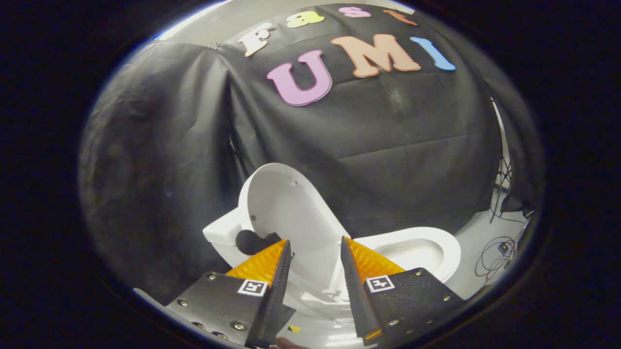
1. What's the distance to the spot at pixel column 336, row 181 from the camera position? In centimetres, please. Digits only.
77.6
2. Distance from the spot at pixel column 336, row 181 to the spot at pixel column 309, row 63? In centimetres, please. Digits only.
71.4
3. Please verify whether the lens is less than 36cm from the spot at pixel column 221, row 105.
nope
